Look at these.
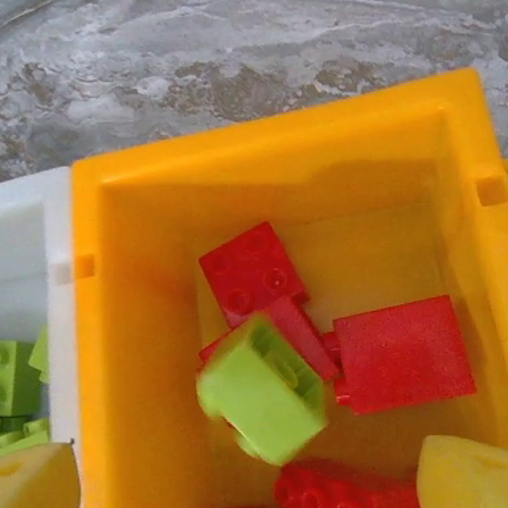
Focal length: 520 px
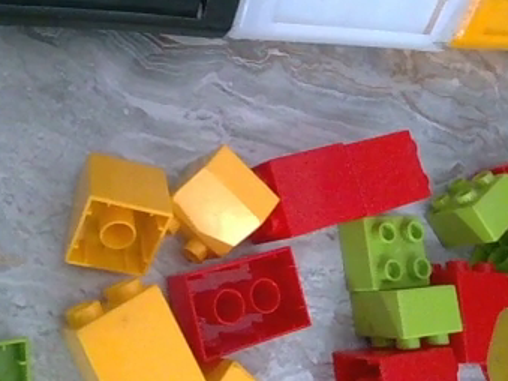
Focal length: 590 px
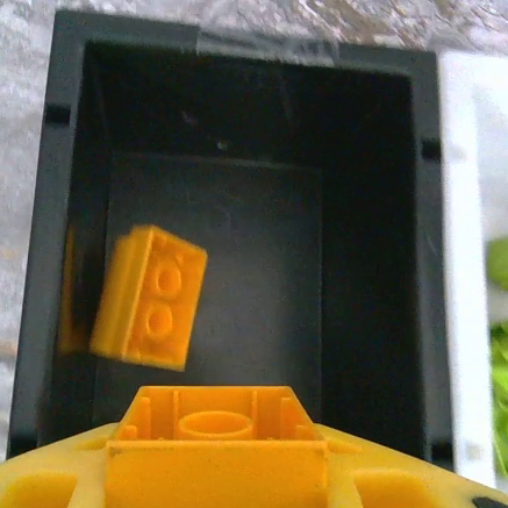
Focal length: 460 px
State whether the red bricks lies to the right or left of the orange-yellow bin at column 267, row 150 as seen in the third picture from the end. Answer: Right
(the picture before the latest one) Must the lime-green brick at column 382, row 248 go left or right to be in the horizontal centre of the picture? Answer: Left
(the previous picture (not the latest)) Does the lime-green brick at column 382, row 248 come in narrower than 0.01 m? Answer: No
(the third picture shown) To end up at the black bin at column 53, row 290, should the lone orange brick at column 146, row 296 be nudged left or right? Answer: Left
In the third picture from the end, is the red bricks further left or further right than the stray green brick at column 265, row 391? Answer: Right
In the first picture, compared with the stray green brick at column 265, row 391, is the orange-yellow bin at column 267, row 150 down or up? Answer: Up
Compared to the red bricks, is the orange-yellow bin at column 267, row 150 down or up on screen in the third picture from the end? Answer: Up
